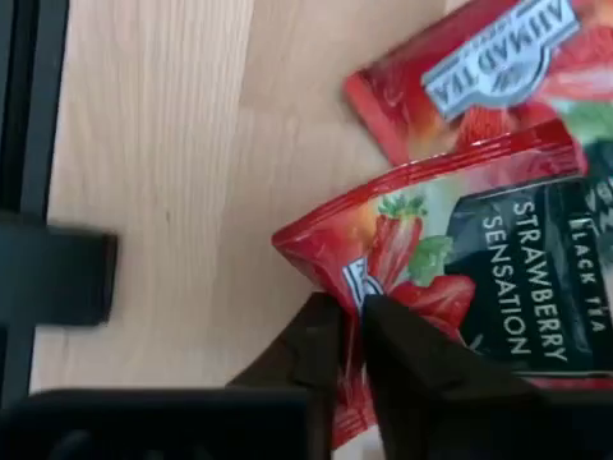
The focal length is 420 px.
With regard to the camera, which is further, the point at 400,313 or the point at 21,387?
the point at 21,387

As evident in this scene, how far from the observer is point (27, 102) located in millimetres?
103

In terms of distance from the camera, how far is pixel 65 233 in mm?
106

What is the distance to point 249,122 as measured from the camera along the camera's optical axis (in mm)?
100

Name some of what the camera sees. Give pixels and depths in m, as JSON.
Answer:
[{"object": "red strawberry sachet", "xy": [474, 281], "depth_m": 0.098}]

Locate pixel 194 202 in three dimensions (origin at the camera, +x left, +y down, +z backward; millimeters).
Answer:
(28, -7, -103)

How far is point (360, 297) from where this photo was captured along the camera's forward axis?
0.098m

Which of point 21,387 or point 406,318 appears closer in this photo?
point 406,318

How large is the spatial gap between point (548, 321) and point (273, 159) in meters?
0.076

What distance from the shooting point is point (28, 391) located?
113 millimetres

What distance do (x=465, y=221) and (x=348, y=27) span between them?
0.179 feet

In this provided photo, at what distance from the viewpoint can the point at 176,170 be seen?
0.333 ft

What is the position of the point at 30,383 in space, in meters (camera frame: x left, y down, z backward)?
(0.076, 0.043, -0.113)

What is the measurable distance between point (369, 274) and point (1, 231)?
0.094 metres

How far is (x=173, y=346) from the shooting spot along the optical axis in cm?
10.9

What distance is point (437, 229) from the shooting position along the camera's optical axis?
9.8 centimetres

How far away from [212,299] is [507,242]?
7.4cm
